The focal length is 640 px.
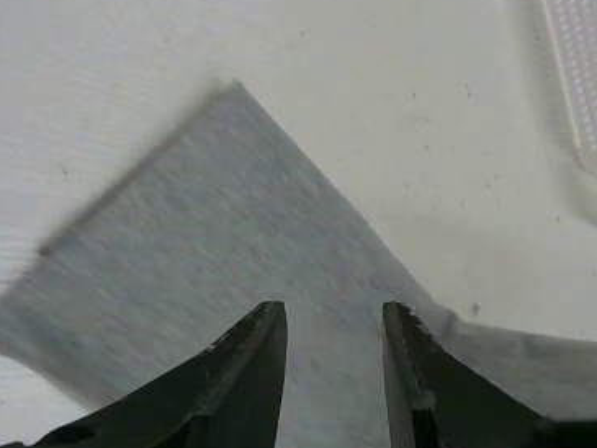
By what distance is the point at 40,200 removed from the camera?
0.27 metres

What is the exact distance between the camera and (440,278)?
1.368ft

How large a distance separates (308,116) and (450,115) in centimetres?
15.1

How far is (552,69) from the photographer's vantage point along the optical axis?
2.071 feet

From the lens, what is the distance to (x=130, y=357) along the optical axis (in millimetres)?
267

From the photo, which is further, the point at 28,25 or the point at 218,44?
the point at 218,44

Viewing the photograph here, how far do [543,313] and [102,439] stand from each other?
47.0cm

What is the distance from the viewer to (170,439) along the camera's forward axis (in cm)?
7.2

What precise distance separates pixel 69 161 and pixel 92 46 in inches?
2.37

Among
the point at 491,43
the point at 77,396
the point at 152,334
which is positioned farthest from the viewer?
the point at 491,43

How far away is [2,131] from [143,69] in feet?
0.25

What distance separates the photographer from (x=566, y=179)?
58.3 centimetres

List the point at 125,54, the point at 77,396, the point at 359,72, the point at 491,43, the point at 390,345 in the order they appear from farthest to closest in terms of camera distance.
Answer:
the point at 491,43 > the point at 359,72 > the point at 125,54 > the point at 77,396 > the point at 390,345

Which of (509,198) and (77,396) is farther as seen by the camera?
(509,198)

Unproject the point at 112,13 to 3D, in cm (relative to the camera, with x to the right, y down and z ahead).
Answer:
(-8.9, -10.1, 31.6)

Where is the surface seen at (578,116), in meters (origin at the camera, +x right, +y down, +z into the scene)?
(0.275, -0.106, 0.609)

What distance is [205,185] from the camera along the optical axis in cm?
31.9

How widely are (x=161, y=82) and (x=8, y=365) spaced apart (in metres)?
0.15

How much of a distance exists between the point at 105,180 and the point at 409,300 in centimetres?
19.6

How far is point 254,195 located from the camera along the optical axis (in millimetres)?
337

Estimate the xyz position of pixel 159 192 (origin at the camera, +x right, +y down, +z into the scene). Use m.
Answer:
(-0.063, -0.014, 0.301)

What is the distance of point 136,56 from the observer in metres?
0.32

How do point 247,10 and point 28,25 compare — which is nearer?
point 28,25
